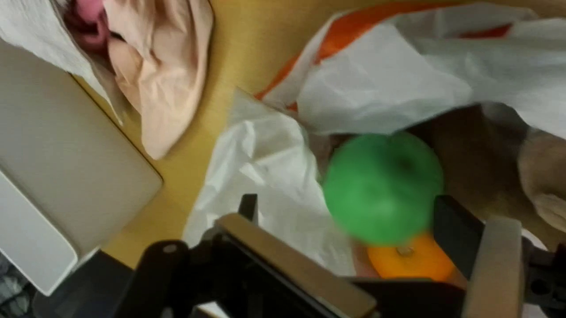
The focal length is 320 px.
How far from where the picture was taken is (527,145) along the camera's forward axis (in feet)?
0.675

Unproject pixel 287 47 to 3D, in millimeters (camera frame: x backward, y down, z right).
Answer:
(-312, -109, 3)

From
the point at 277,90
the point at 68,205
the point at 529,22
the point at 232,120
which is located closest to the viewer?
the point at 529,22

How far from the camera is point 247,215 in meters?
0.131

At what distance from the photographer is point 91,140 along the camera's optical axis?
46.6 centimetres

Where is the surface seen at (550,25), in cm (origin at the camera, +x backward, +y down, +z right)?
(-18.0, -7.5, 14.7)

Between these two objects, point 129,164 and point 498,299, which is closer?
point 498,299

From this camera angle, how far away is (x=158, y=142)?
446 millimetres

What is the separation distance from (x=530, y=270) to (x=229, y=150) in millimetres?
194

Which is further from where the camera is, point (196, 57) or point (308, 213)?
point (196, 57)

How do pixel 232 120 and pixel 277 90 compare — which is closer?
pixel 232 120

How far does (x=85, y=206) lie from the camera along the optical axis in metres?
0.421

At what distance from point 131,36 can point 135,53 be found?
67mm

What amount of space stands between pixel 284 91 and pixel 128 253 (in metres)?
0.623

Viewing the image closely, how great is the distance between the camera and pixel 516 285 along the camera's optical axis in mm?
83

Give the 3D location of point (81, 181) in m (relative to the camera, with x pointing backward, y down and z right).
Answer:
(-0.431, 0.028, -0.270)

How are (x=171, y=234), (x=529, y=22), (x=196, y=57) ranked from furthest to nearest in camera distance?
(x=171, y=234), (x=196, y=57), (x=529, y=22)

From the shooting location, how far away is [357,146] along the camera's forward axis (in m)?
0.225

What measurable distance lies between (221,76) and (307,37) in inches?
4.56

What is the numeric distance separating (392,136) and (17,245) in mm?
636

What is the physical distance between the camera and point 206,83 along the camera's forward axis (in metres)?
0.379

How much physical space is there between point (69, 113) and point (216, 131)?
0.743ft

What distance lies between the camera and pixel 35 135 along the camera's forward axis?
0.418 metres
